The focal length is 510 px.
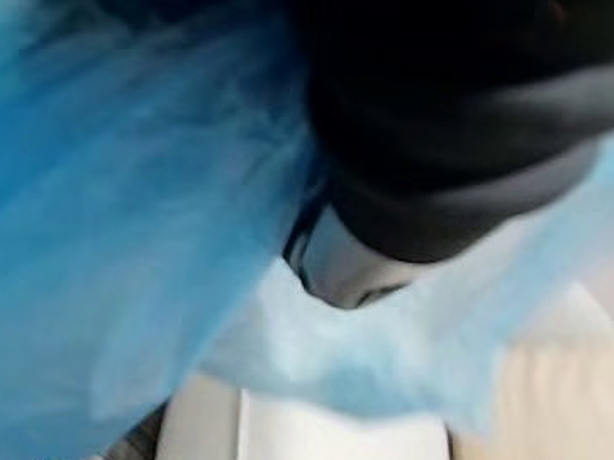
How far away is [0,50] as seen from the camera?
0.267ft

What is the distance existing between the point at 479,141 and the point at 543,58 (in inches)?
0.44

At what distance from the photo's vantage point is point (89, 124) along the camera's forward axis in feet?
0.277

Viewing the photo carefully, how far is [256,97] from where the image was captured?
0.273 feet

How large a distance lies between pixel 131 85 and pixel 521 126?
0.058 m

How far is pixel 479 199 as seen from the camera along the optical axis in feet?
0.227

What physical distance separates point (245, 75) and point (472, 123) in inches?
1.66

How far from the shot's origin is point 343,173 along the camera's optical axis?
7.2cm

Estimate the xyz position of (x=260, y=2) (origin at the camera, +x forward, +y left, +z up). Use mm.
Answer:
(85, 8, 37)

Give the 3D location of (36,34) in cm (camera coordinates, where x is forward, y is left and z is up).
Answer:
(8.1, 4.4, 3.2)

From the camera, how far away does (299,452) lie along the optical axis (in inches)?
21.54

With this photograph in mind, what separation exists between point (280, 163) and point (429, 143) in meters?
0.032

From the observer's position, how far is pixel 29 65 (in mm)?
82

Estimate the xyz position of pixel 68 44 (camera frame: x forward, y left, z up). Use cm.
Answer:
(8.1, 3.9, 3.0)

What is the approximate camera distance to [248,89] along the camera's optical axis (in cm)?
8.2

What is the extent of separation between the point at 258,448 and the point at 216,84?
535 mm

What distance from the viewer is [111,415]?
0.107 meters
